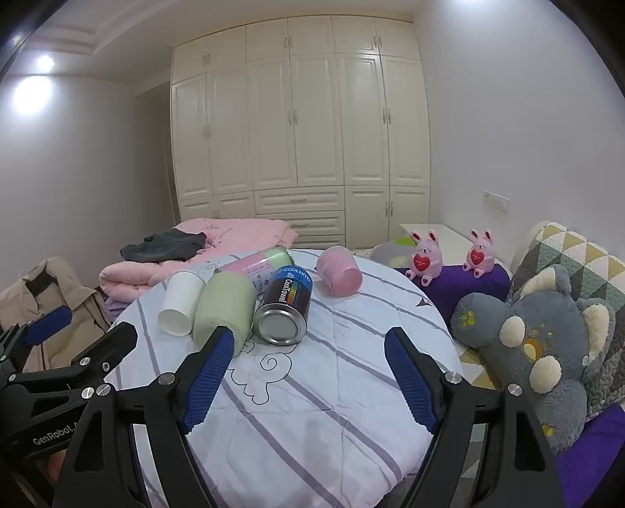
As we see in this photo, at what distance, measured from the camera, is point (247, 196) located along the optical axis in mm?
2039

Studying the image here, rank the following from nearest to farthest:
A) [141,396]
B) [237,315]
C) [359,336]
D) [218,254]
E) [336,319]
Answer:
[141,396]
[237,315]
[359,336]
[336,319]
[218,254]

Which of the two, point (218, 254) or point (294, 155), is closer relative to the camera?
point (218, 254)

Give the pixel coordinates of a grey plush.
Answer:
(540, 344)

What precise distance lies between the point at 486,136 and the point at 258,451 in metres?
1.604

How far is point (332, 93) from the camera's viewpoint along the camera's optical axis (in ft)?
5.332

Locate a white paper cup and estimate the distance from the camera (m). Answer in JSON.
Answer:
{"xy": [179, 303], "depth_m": 0.297}

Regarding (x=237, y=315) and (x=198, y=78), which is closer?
(x=237, y=315)

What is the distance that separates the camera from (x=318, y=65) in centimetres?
151.0

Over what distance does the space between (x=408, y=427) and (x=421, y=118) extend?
225.4 centimetres

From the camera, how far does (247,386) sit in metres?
0.227

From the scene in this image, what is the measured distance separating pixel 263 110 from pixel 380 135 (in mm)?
1016

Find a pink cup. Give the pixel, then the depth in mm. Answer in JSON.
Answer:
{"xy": [339, 276], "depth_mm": 367}

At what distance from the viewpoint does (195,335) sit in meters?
0.252

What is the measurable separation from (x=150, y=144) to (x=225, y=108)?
180.0 centimetres

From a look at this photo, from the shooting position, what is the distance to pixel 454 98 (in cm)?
114.6

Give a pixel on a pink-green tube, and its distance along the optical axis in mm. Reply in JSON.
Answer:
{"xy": [261, 264], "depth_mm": 390}

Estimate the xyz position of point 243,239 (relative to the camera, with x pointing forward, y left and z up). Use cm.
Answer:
(127.4, 35.2, 15.2)

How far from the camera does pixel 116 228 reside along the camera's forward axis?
2.176 m

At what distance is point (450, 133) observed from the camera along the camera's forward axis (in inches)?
53.13

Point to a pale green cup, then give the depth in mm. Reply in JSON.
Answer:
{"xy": [222, 308], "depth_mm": 264}

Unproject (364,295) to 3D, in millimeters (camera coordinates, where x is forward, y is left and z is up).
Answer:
(381, -90, -45)
